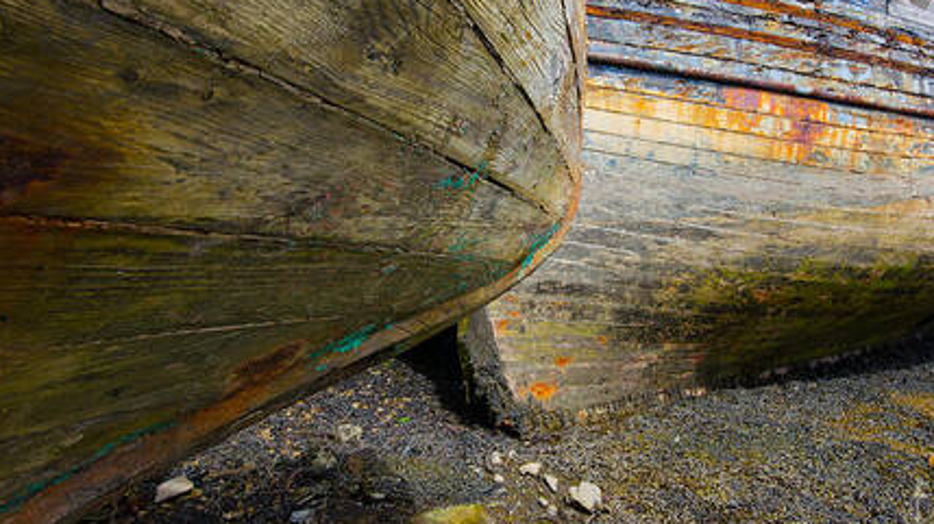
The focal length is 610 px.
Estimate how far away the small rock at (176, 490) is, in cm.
280.7
